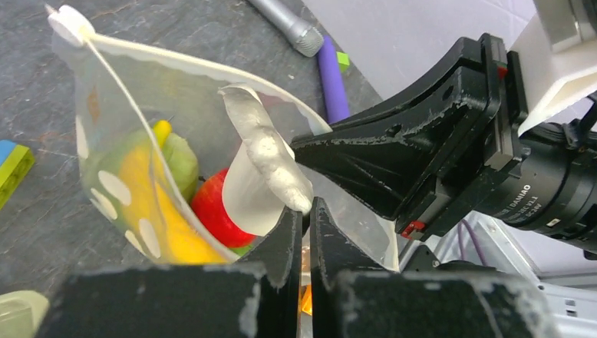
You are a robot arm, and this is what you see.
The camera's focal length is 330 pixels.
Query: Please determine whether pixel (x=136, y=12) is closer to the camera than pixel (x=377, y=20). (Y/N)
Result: Y
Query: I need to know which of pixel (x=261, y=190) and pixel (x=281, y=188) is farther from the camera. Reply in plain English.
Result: Pixel (x=261, y=190) is more distant.
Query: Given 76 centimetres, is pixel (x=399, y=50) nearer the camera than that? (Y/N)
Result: Y
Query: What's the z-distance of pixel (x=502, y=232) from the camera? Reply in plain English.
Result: About 64.7 centimetres from the camera.
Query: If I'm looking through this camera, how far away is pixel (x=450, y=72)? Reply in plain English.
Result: Maybe 15.2 centimetres.
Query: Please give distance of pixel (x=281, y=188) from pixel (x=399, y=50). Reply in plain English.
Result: Estimated: 54.6 centimetres.
